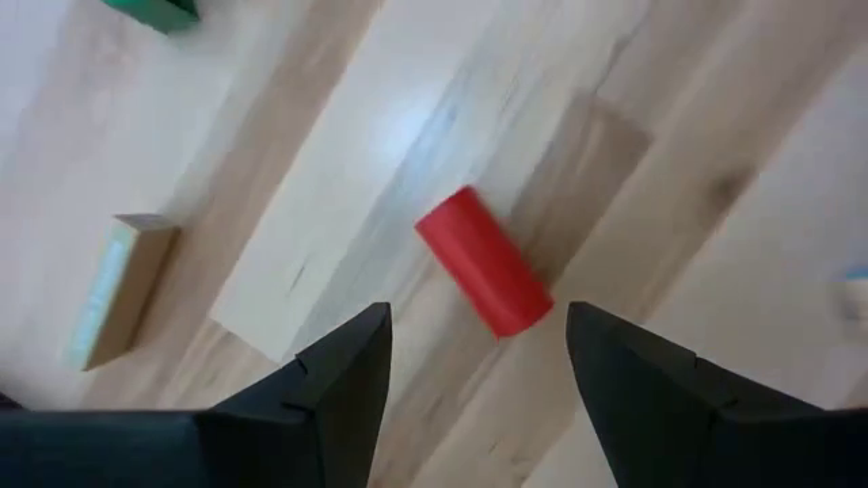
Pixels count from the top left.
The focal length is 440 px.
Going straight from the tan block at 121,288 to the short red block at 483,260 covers 17 cm.
